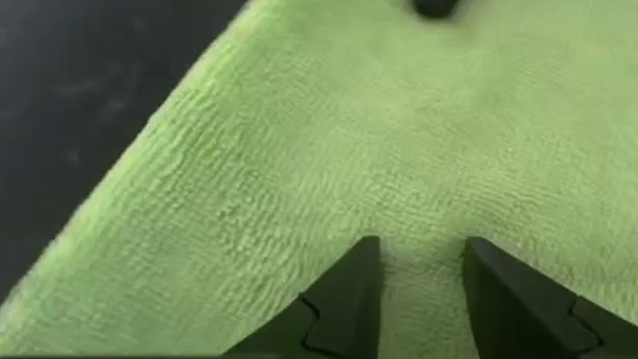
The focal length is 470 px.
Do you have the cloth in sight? yes
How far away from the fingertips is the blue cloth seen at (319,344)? There isn't a blue cloth in this view.
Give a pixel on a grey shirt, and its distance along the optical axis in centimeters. I can't tell, because I don't see any grey shirt.
